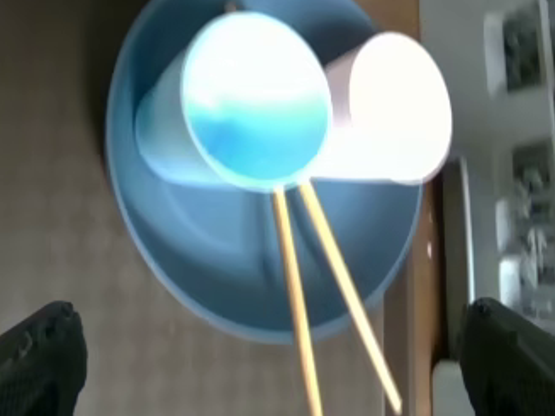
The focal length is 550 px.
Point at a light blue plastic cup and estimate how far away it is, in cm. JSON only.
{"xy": [235, 109], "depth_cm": 28.7}
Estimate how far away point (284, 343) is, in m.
0.33
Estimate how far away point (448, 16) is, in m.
0.43
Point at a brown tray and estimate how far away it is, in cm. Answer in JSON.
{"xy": [9, 238], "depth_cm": 25.3}
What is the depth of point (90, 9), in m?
0.29
